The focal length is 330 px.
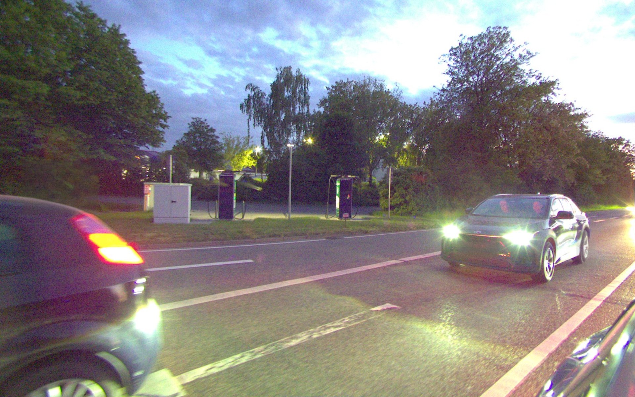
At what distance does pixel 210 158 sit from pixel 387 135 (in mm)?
24034

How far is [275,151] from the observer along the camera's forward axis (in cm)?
3397

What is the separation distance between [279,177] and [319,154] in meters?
4.95

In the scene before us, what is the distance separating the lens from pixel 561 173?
35.4 m

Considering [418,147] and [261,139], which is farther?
[418,147]

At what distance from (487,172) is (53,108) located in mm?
33060

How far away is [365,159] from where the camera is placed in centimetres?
3618

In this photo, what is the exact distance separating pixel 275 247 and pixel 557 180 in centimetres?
4424

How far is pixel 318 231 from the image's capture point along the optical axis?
12.1m

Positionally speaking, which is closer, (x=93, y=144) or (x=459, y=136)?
(x=93, y=144)

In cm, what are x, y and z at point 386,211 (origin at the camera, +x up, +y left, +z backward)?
(-110, -509, -2270)

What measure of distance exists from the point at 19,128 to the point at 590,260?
22.4 meters

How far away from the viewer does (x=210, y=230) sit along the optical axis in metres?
11.7

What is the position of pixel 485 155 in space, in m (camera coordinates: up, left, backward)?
(3.65, -16.85, -32.13)

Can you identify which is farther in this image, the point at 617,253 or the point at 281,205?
the point at 281,205

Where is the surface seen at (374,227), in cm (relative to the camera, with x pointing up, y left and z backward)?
(-138, -267, -1434)

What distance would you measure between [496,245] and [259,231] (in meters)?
7.83

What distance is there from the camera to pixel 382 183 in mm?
23990

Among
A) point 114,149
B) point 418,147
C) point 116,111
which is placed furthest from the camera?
point 418,147

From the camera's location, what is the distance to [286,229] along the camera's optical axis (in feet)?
40.4

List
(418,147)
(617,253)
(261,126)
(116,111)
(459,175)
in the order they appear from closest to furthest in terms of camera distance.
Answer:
(617,253), (116,111), (459,175), (261,126), (418,147)

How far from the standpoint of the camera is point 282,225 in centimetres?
1395

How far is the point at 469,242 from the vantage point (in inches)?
244
